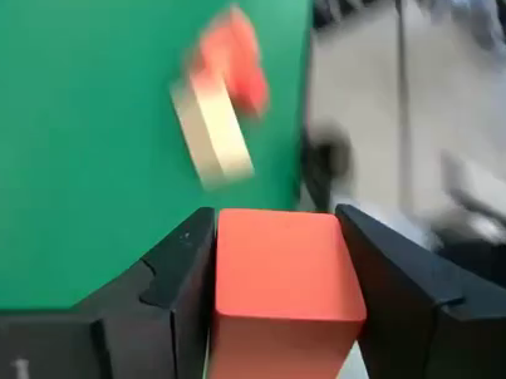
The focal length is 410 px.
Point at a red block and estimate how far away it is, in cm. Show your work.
Position in the image: (279, 281)
Endpoints: (214, 293), (363, 298)
Apparent size = sqrt((363 - 214)**2 + (298 - 293)**2) = 149 px
Physical size ~ 3.0 cm
Distance = focal length * physical size / apparent size = 410 * 3.0 / 149 = 8.3 cm
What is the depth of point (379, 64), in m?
2.23
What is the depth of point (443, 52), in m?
2.94
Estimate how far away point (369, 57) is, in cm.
218.5
